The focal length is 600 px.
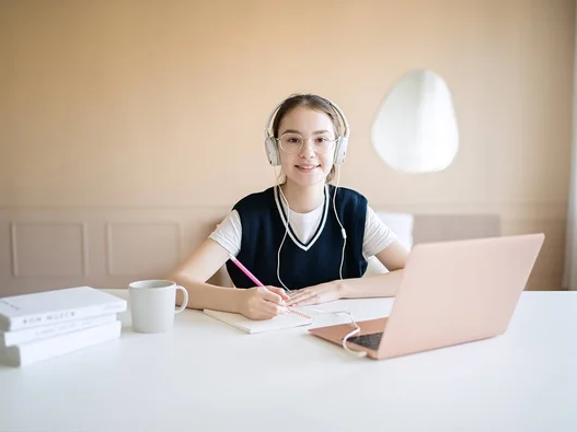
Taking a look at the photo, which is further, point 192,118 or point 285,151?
point 192,118

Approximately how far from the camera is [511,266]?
1.07m

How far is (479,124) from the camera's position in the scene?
12.6 feet

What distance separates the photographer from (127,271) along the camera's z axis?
4.02 meters

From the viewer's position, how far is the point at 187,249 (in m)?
3.99

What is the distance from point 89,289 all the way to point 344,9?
3119 mm

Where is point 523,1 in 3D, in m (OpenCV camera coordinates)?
(1.49, -1.35, 3.74)

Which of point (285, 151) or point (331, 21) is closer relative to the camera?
point (285, 151)

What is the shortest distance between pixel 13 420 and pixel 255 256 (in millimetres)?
1015

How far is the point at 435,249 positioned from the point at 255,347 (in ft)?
1.18

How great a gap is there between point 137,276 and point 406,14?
245cm

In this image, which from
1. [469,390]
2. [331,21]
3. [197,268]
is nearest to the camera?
[469,390]

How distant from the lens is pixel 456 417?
2.51 feet

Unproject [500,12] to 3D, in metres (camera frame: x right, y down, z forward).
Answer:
(1.35, -1.29, 3.76)

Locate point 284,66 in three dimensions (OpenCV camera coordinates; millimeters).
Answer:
(-28, -969, 3858)

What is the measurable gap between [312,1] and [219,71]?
747 mm

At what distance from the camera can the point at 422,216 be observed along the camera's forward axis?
389 centimetres

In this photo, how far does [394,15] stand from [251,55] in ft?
3.13

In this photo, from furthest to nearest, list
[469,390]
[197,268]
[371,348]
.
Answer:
1. [197,268]
2. [371,348]
3. [469,390]

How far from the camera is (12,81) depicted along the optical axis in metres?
3.95

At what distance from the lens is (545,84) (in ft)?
12.4

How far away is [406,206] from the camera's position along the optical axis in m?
3.91
